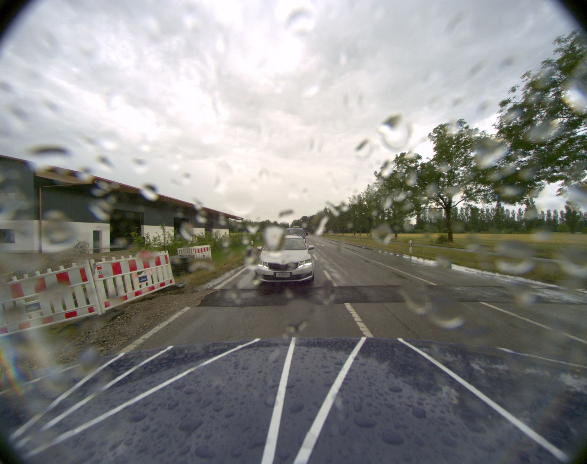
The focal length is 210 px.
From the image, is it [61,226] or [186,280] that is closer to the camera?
[186,280]

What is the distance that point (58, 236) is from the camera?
67.4 ft

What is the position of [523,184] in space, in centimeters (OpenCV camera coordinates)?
(1314, -284, 1185)

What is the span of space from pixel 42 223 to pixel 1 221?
326cm

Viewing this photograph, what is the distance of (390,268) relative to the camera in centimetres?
906

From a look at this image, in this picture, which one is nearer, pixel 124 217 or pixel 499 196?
pixel 499 196

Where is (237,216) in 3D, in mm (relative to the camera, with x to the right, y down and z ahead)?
(-18299, -5725, 66078)

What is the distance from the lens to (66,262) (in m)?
10.6

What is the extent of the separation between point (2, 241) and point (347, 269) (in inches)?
1229

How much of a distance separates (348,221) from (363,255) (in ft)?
187

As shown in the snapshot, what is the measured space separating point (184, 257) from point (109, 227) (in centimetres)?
2365

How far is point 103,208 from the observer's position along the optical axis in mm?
25379

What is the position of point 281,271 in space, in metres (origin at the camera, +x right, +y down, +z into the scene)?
(-0.35, 0.96, 5.37)

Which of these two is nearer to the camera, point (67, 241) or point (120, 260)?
point (120, 260)

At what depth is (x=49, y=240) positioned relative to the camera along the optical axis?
1976 centimetres

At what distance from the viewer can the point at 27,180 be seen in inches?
736

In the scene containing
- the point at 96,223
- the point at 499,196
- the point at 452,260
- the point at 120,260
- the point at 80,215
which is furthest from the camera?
the point at 96,223

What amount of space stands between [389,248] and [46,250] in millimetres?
32624

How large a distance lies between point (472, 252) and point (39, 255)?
36.1 metres

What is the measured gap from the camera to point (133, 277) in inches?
186

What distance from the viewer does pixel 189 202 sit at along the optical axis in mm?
36257

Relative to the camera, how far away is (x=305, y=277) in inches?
231

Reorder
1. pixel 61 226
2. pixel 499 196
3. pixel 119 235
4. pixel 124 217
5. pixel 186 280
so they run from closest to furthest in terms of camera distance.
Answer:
pixel 186 280, pixel 499 196, pixel 61 226, pixel 119 235, pixel 124 217
